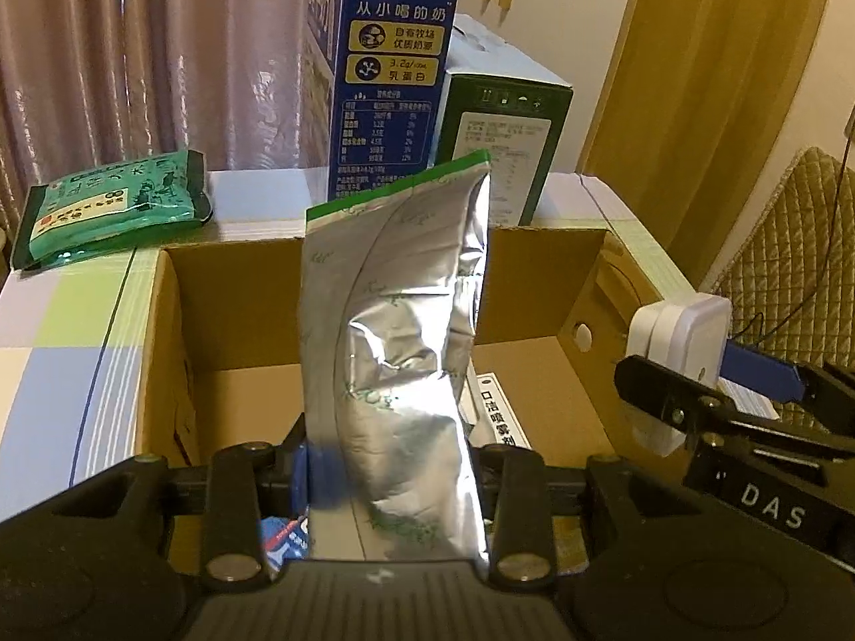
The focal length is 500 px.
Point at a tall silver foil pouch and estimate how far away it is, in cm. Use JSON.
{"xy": [392, 260], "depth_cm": 13.2}
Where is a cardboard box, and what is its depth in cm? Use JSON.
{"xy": [503, 104], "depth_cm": 40.7}
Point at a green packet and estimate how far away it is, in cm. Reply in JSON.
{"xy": [141, 203], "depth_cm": 45.3}
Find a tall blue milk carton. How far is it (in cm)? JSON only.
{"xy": [377, 13], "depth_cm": 33.7}
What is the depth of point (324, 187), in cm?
46.3
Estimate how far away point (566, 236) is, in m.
0.361
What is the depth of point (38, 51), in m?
1.003
